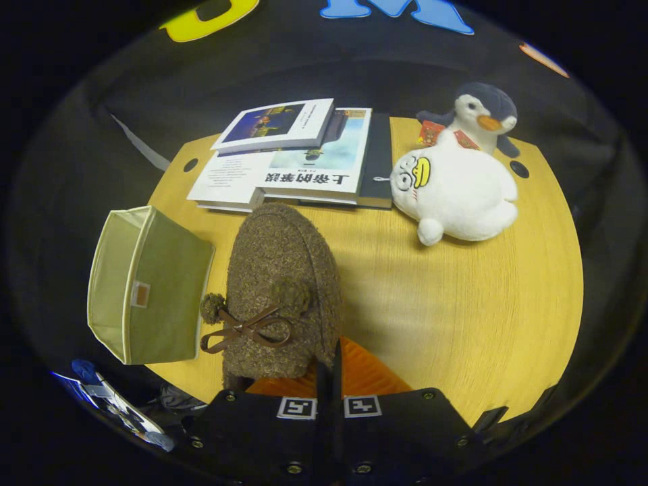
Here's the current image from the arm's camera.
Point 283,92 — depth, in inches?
17.8 in.
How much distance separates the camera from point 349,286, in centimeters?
31.9 cm.
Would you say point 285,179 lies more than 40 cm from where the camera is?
Nope.
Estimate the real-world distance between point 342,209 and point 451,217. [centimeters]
18.3 cm.
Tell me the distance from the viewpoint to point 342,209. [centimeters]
37.3 cm.
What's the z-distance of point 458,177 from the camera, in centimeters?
22.9 cm.
